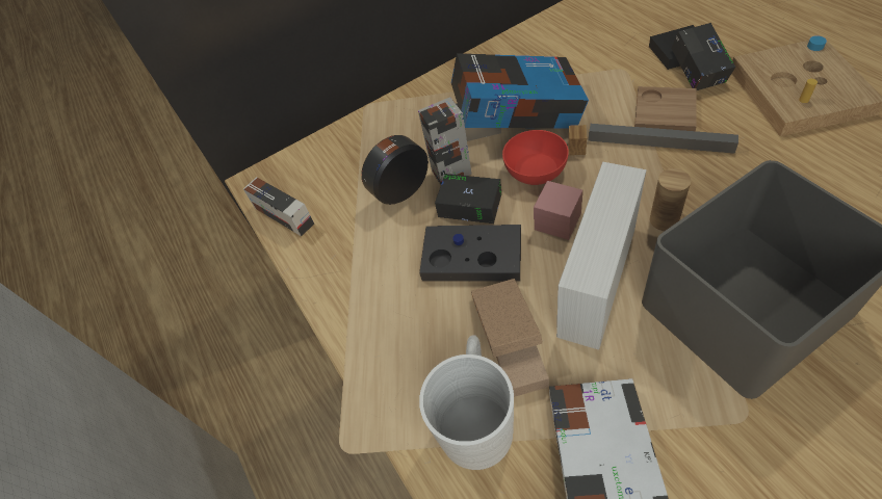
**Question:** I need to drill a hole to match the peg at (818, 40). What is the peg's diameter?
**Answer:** 20 mm

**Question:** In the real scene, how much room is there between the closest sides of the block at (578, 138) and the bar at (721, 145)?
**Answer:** 4 mm

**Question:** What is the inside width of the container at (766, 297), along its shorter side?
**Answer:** 138 mm

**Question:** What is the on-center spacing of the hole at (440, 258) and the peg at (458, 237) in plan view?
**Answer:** 32 mm

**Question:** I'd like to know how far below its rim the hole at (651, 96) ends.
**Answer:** 5 mm

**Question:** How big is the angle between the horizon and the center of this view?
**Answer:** 53°

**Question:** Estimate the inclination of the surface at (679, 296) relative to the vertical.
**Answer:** 0°

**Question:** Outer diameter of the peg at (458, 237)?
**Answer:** 12 mm

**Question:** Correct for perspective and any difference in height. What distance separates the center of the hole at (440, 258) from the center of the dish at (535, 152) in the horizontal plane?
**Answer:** 187 mm

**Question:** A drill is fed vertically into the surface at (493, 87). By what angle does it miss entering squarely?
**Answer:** 17°

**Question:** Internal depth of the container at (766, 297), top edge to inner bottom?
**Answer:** 106 mm

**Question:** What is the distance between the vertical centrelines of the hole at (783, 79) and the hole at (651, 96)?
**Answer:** 163 mm

